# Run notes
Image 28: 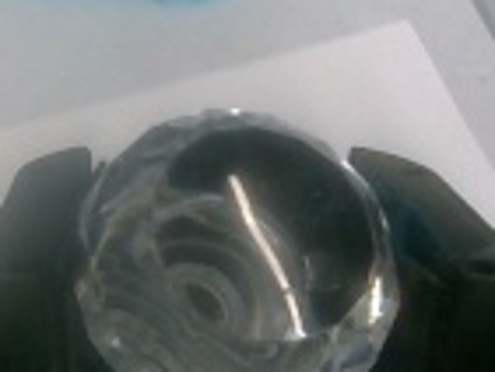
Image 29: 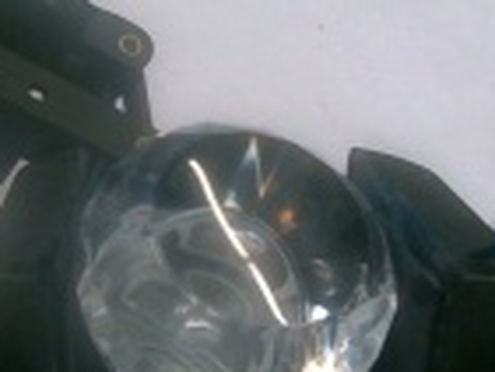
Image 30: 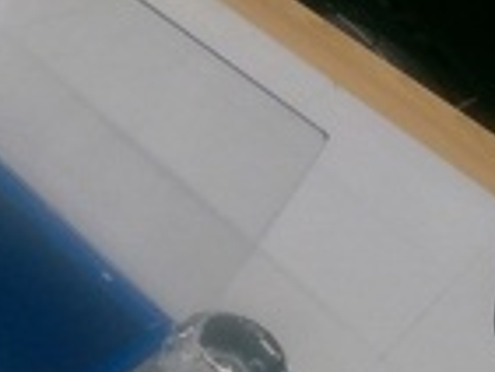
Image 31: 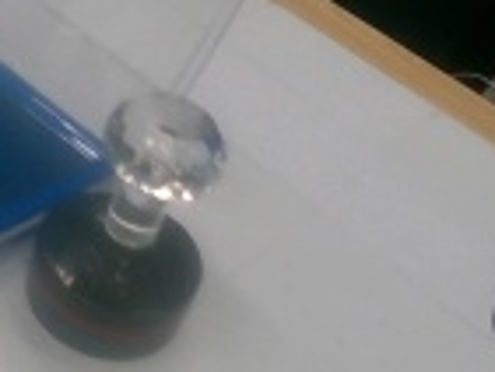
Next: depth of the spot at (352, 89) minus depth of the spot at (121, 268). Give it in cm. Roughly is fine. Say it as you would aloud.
Twenty centimetres
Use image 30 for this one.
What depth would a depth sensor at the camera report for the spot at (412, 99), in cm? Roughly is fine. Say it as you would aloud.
Fifty-one centimetres
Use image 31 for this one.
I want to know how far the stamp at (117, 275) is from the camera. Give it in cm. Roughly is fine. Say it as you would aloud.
Twenty-two centimetres
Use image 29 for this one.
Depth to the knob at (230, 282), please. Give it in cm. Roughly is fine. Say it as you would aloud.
Eight centimetres
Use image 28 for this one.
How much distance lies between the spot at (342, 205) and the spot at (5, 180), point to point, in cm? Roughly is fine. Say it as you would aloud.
Eight centimetres
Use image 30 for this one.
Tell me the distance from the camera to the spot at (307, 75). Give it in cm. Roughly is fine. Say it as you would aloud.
Forty-five centimetres
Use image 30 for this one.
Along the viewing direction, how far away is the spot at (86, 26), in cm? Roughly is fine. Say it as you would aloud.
Twenty-seven centimetres
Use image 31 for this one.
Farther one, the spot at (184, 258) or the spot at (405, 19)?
The spot at (405, 19)
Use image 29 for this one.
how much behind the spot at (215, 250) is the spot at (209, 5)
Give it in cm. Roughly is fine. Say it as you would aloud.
Twenty-nine centimetres
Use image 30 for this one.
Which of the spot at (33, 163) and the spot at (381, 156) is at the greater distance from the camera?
The spot at (381, 156)
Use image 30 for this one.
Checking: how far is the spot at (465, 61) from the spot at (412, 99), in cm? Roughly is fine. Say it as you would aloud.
One hundred forty-nine centimetres
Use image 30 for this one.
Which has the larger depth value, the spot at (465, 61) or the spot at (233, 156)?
The spot at (465, 61)
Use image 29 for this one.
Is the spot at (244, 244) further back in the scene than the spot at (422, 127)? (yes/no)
No
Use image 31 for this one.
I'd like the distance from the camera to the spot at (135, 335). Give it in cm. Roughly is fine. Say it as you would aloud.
Twenty-two centimetres
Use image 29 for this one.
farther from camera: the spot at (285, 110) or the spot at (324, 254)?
The spot at (285, 110)
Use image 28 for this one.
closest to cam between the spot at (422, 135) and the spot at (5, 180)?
The spot at (5, 180)
